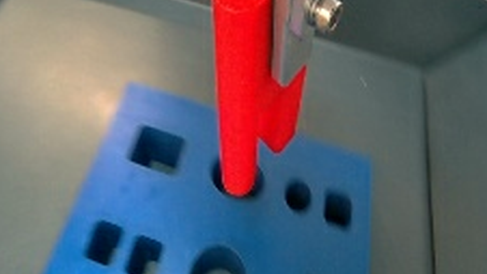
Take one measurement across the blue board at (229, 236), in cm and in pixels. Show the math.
Actual size ≈ 23.5 cm
Opposite edges: (61, 236), (369, 236)
Apparent size = 369 − 61 = 308 px
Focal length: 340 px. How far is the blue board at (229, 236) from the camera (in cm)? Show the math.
Depth = focal length × actual size ÷ apparent size = 340 × 23.5 ÷ 308 = 25.9 cm
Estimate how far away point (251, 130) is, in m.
0.16
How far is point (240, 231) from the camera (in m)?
0.26
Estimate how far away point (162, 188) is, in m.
0.27
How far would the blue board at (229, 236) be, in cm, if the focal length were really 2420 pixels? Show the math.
Depth = focal length × actual size ÷ apparent size = 2420 × 23.5 ÷ 308 = 184.6 cm
